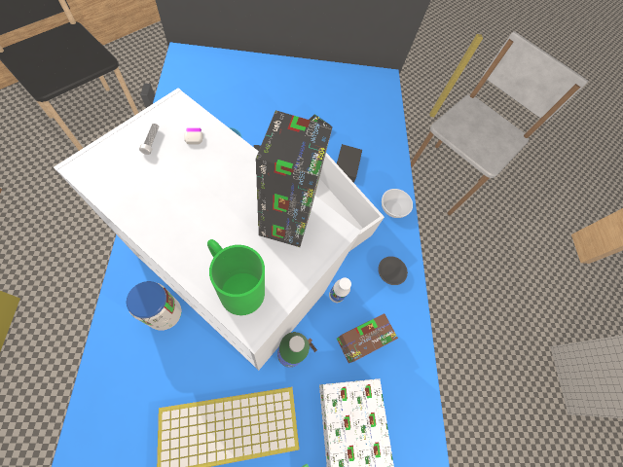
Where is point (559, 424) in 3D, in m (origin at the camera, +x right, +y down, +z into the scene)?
(1.266, 0.978, 1.759)

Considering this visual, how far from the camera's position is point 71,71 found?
68.40 inches

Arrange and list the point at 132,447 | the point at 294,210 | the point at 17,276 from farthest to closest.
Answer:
the point at 17,276 > the point at 132,447 > the point at 294,210

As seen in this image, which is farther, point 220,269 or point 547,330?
point 547,330

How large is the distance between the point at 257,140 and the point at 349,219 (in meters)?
0.400

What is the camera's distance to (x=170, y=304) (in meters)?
0.767

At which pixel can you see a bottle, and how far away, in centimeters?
[293, 349], 67.3 centimeters

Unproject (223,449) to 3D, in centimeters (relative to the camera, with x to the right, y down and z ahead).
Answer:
(-19.1, 46.8, 74.7)

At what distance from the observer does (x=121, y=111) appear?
223.3 centimetres

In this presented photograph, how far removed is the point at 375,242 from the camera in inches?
40.16

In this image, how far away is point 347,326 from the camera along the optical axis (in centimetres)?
90.7

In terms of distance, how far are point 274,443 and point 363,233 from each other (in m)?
0.538

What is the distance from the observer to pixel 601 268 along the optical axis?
2.187m

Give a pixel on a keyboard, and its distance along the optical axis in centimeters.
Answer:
(227,429), 76.5 centimeters

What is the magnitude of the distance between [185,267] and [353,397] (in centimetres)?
50.7

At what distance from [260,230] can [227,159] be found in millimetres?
161

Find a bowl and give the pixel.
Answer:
(396, 203)

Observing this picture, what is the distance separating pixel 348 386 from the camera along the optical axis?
2.591 feet

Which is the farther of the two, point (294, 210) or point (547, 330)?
point (547, 330)

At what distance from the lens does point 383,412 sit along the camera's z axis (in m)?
0.776
